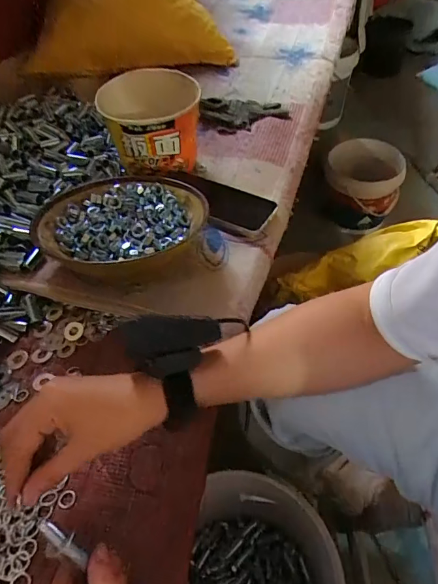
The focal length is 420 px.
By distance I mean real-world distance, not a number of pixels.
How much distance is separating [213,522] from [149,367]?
0.535 meters

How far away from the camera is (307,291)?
847 millimetres

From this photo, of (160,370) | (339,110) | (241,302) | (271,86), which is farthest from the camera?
(339,110)

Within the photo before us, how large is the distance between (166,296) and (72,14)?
2.390 ft

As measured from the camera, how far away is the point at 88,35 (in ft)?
2.910

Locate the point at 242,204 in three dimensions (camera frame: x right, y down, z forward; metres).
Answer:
(0.034, -0.127, 0.608)

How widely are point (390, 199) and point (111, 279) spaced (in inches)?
35.51

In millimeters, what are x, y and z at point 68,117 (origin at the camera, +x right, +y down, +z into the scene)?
(-253, -293, 710)

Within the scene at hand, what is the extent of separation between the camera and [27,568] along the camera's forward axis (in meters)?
0.313

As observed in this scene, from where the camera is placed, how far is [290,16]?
1079 millimetres

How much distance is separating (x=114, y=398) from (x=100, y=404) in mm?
10

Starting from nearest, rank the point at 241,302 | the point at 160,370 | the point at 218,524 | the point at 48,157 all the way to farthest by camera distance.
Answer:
1. the point at 160,370
2. the point at 241,302
3. the point at 48,157
4. the point at 218,524

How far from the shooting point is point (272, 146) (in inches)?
26.80

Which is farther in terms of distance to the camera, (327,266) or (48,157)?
(327,266)

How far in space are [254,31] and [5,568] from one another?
1102mm

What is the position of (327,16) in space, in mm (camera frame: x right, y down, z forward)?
(277, -704, 1075)

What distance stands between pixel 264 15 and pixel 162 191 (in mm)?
817

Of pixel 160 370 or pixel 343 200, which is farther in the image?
pixel 343 200

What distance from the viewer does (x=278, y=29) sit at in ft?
3.300

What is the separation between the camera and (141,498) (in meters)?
0.362

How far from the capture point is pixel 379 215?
46.43 inches

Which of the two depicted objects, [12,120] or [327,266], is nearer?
[12,120]

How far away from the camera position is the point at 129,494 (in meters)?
0.359
